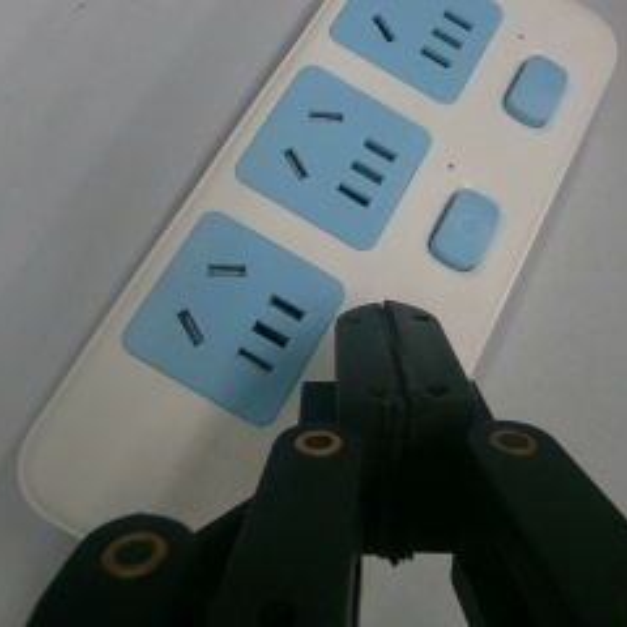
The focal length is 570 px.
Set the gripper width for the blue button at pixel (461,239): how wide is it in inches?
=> 0.5 inches
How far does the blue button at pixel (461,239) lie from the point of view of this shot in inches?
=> 4.9 inches
